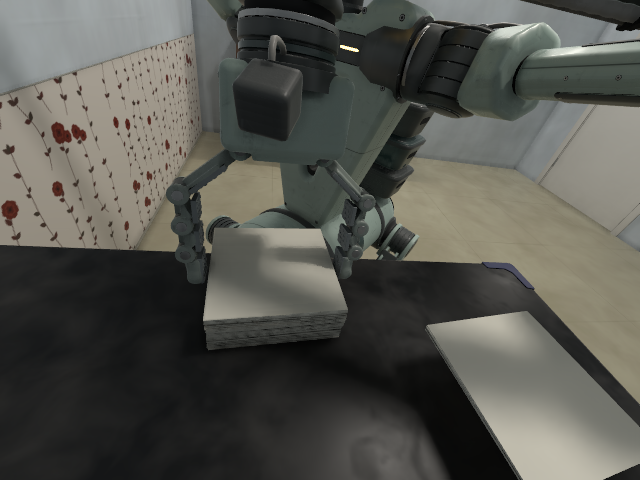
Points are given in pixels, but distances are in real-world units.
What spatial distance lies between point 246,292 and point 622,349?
1832 millimetres

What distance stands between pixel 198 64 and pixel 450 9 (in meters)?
1.96

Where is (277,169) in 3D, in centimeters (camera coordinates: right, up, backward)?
(-31.9, 52.9, -210.1)

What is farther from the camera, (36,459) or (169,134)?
(169,134)

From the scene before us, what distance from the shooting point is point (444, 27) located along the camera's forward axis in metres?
0.39

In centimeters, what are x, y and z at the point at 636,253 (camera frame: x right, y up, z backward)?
(229.8, -9.8, -203.4)

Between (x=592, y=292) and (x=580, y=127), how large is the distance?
1775mm

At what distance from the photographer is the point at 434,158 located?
2.90 metres

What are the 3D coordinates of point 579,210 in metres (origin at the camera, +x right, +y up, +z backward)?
(2.286, 0.260, -2.468)

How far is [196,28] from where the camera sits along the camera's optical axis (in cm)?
199.8

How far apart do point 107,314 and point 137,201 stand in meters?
1.22

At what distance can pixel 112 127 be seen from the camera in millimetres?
1012

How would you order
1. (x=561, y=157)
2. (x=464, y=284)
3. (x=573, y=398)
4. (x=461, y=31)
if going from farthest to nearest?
1. (x=561, y=157)
2. (x=461, y=31)
3. (x=464, y=284)
4. (x=573, y=398)

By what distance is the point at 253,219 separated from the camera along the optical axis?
0.67 m

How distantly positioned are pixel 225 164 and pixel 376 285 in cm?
19.9

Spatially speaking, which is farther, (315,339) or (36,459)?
(315,339)

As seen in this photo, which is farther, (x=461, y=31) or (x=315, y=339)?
(x=461, y=31)

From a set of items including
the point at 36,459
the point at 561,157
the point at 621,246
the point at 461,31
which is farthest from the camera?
the point at 561,157

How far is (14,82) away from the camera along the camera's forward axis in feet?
2.01

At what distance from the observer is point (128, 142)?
1.14 meters

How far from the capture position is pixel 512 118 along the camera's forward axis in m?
0.35

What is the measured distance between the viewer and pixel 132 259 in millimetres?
278

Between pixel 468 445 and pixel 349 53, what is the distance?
0.51 meters
